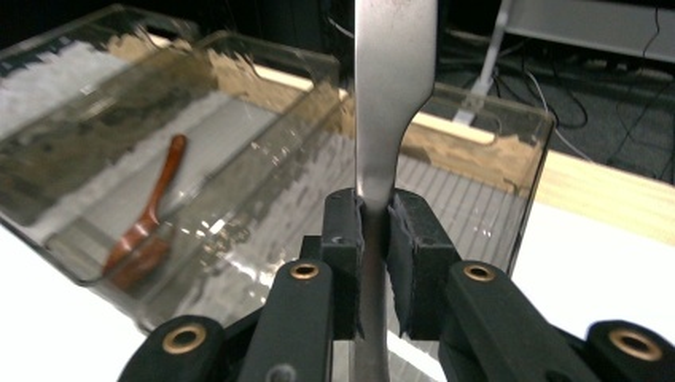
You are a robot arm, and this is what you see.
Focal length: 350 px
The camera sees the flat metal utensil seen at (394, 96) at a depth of 8.1 cm.
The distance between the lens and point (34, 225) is 30.7 cm.
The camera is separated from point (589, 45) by 130.2 cm.
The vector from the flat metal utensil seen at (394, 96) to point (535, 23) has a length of 156.3 cm.
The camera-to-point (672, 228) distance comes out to 28.8 cm.
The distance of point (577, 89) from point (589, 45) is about 22.4 cm.
